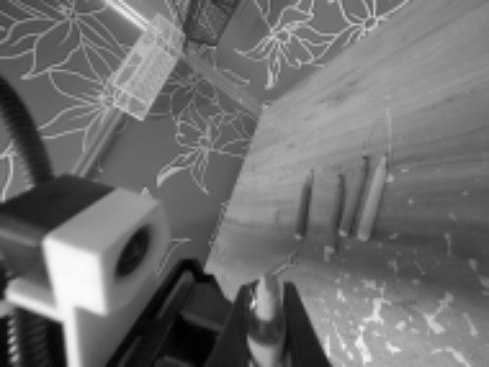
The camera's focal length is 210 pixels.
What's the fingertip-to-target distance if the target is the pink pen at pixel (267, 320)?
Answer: 2.7 cm
